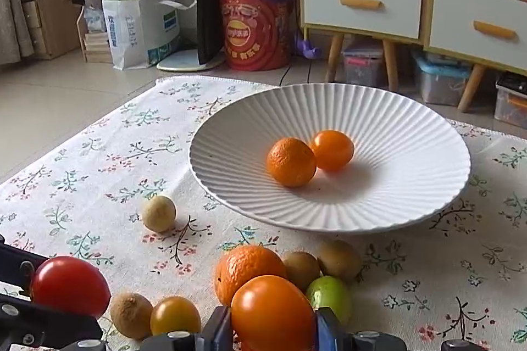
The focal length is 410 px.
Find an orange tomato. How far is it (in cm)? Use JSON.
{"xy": [274, 318], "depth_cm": 13.5}
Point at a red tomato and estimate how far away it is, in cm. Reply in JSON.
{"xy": [66, 284], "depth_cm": 16.2}
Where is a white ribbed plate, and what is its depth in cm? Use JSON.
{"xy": [408, 167], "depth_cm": 30.0}
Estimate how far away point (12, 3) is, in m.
1.605
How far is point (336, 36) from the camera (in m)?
1.181
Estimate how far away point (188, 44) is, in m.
1.637
